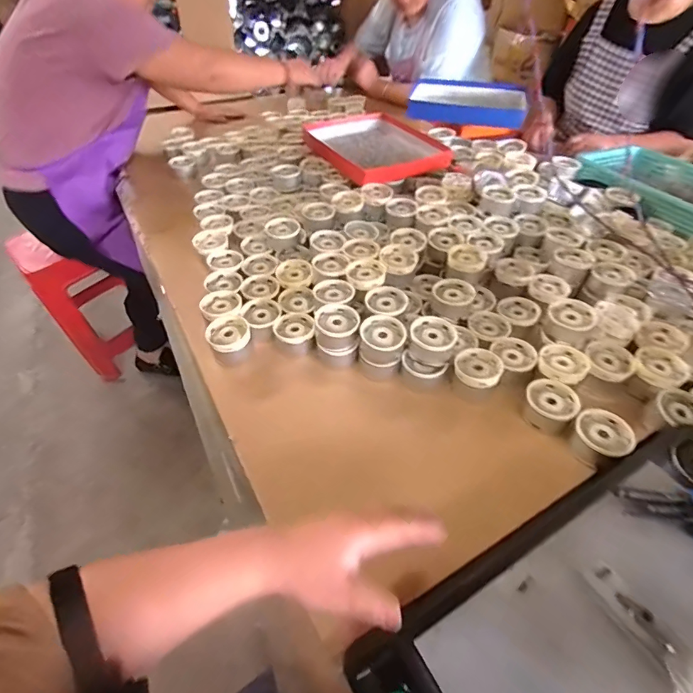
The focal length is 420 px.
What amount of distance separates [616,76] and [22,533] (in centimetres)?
226.3

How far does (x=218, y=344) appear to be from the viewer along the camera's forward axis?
2.118ft

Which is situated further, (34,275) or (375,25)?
(375,25)

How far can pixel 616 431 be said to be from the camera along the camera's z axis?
1.834 ft

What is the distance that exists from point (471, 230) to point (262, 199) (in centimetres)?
49.2

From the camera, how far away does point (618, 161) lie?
3.640ft

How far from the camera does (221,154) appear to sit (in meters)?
1.255

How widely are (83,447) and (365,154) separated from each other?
1.292m

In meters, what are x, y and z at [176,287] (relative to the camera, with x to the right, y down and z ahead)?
(-0.329, -0.115, 0.808)

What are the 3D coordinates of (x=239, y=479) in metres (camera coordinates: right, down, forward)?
(-0.141, 0.175, 0.549)

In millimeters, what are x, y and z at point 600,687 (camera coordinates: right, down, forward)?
(201, 269, 330)

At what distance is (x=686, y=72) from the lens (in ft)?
3.826

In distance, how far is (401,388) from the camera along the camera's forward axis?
2.077 feet

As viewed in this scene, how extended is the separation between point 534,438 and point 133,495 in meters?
1.221

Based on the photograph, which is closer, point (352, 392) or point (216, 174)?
point (352, 392)

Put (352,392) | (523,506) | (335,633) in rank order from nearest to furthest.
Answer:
(335,633) → (523,506) → (352,392)

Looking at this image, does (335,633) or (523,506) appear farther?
(523,506)

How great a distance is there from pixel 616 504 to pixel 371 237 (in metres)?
0.598

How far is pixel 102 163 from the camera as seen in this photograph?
1146mm

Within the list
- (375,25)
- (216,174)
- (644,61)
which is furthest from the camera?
(375,25)

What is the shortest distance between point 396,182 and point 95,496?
1.267m

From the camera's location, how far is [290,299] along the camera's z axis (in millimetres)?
734

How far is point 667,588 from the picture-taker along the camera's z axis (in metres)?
0.370
